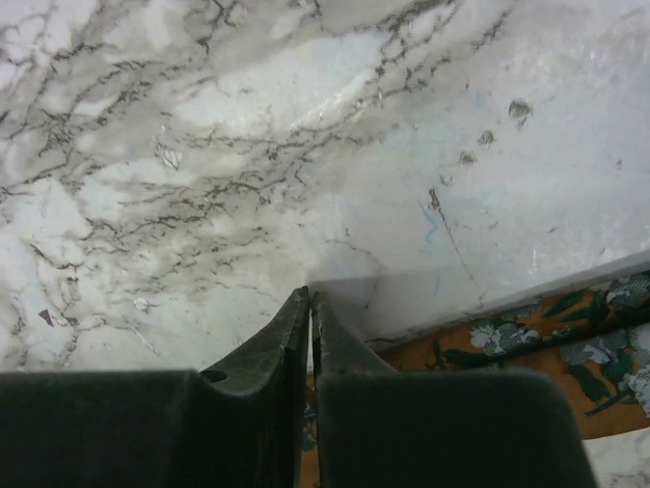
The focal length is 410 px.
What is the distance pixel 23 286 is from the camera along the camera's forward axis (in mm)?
199

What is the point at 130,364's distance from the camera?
0.193 meters

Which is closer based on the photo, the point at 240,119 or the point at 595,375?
the point at 595,375

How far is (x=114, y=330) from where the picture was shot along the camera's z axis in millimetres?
189

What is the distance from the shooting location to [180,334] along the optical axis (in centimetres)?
17.8

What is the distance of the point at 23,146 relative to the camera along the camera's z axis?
174mm

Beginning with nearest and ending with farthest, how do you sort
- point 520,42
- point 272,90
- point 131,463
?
1. point 131,463
2. point 520,42
3. point 272,90

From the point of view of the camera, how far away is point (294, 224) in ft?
0.481

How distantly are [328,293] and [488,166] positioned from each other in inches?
2.73

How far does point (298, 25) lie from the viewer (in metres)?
0.127

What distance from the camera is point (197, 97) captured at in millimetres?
144

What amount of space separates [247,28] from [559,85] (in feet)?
0.314

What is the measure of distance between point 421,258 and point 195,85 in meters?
0.098

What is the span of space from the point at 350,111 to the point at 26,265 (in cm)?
17.3

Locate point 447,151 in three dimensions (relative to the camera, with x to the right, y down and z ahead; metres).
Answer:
(0.037, -0.028, 0.124)

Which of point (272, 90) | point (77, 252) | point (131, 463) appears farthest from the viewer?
point (77, 252)

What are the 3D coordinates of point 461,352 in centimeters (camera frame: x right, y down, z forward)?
(4.5, 3.6, 13.3)

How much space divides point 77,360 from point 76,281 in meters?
0.045

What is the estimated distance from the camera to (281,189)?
144mm

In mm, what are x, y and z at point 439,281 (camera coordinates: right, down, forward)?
(39, 13, 137)

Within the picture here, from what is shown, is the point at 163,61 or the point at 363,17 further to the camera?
the point at 163,61

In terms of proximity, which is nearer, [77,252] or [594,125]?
[594,125]

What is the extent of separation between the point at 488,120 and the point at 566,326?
65 mm
